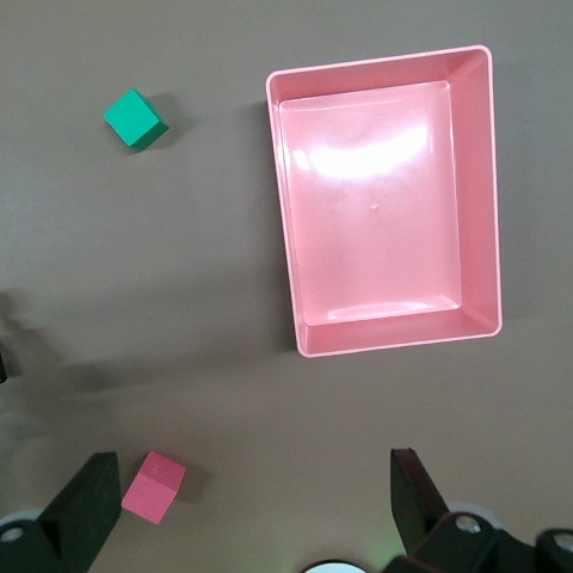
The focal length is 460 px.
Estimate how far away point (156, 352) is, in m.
0.657
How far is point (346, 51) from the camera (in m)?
0.574
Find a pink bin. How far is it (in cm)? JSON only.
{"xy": [384, 142], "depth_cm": 59.6}
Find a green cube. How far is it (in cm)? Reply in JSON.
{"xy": [137, 124], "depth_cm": 54.8}
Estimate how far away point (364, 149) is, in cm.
59.8
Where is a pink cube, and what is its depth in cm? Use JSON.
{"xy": [148, 498], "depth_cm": 63.0}
